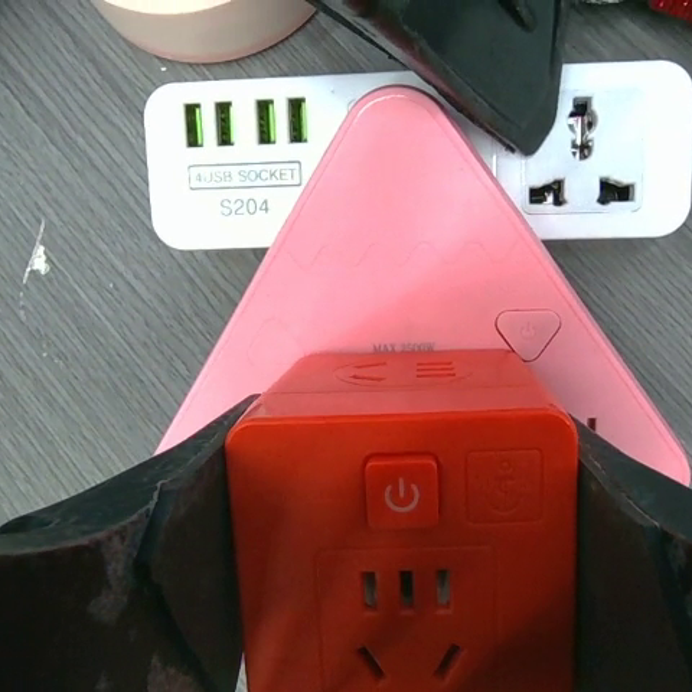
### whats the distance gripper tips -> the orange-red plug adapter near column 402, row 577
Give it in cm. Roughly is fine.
~5 cm.

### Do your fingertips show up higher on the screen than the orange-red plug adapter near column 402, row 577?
Yes.

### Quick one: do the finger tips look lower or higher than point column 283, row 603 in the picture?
Higher.

